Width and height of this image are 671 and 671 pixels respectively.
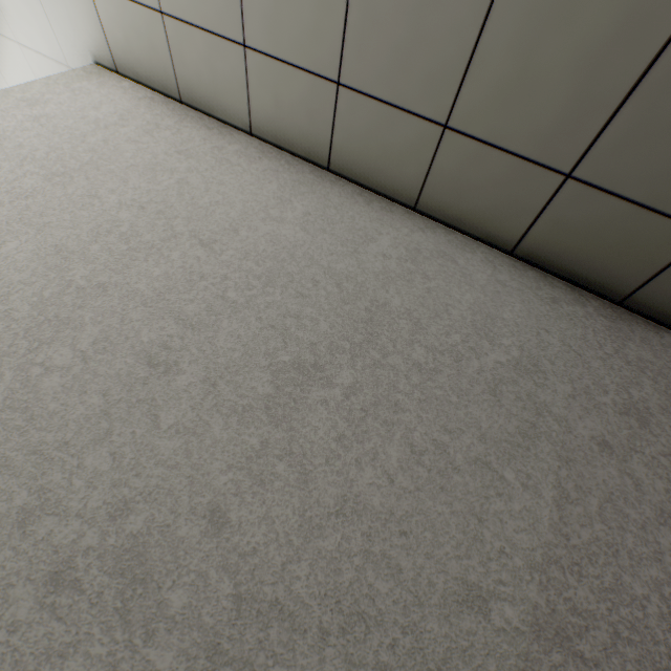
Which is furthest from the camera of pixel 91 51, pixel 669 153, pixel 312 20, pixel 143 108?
pixel 91 51

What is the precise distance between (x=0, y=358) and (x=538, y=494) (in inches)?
64.8

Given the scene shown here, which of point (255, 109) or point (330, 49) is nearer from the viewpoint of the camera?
point (330, 49)

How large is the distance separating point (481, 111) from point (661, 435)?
4.31 feet

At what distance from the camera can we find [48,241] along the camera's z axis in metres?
1.27

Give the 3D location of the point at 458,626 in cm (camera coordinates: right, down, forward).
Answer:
(29, 69, 79)

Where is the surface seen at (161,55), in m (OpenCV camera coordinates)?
(-0.93, -1.50, 1.79)

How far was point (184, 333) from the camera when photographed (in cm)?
113

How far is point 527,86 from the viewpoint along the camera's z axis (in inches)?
44.8

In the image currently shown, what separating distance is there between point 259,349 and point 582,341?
4.15 feet

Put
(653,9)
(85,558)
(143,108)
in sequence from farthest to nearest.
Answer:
(143,108)
(653,9)
(85,558)

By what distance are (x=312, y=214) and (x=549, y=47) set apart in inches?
38.9

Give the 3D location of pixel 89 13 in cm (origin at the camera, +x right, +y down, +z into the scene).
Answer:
(-135, -177, 184)

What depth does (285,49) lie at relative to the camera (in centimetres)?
146

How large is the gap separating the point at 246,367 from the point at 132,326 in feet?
1.35

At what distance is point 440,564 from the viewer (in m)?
0.86

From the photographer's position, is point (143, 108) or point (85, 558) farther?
point (143, 108)

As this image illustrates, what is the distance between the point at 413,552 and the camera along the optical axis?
864mm

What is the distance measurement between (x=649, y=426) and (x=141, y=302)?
5.98 ft

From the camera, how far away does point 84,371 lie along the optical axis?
1011mm

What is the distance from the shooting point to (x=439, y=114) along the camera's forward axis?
133 cm

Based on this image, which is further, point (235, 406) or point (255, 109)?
point (255, 109)

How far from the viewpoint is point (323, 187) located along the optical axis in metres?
1.69
